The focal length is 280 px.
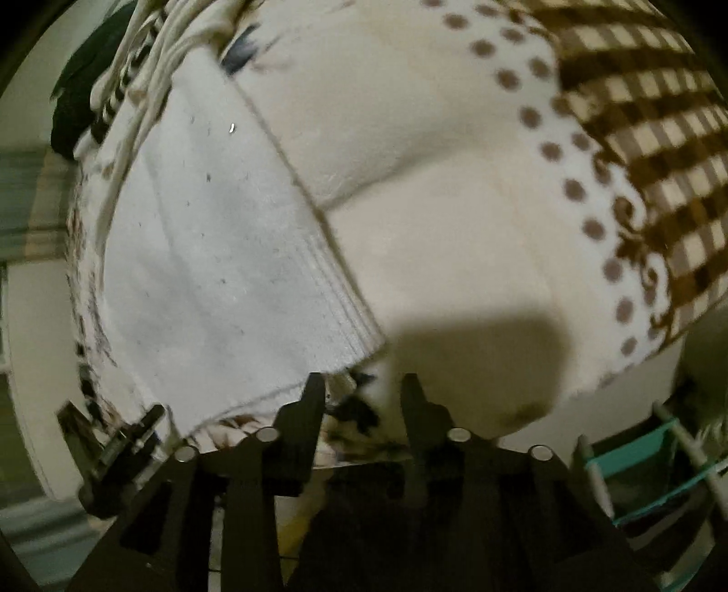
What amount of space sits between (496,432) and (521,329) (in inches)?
2.93

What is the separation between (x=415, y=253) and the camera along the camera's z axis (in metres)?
0.15

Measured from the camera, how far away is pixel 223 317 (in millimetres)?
220

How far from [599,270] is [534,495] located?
132 mm

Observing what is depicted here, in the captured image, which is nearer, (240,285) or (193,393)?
(240,285)

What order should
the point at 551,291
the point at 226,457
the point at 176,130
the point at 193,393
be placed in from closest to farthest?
1. the point at 226,457
2. the point at 551,291
3. the point at 176,130
4. the point at 193,393

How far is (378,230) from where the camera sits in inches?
6.30

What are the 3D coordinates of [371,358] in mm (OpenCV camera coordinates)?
(6, 33, 182)

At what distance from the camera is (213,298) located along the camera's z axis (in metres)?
0.22

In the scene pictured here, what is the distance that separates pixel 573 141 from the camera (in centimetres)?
10.4

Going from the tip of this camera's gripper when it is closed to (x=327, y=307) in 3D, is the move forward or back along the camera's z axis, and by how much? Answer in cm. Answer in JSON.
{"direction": "forward", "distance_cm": 5.3}

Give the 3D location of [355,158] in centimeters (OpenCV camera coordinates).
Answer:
(-0.4, -8.8, 15.0)

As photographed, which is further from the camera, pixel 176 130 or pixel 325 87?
pixel 176 130

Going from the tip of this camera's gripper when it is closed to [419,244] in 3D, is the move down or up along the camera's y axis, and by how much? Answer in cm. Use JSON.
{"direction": "up", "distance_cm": 7.2}

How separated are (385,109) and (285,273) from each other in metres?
0.12

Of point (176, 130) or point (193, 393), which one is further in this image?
point (193, 393)

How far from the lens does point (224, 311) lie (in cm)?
21.7

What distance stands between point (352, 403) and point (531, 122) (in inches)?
8.56

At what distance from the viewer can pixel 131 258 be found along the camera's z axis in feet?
0.84

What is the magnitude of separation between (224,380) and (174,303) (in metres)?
0.10

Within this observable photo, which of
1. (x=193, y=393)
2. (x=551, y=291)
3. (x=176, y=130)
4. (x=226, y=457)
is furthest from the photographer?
(x=193, y=393)

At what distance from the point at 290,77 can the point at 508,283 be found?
0.647 ft

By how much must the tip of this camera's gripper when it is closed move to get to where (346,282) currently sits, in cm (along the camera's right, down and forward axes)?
(-1.0, -5.2, 4.5)

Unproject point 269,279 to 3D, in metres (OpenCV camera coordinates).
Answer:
(-0.065, -0.020, 0.192)

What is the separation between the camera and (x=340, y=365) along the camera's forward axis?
0.613ft

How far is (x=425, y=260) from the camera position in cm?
15.4

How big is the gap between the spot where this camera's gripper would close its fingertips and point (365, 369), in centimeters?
5.6
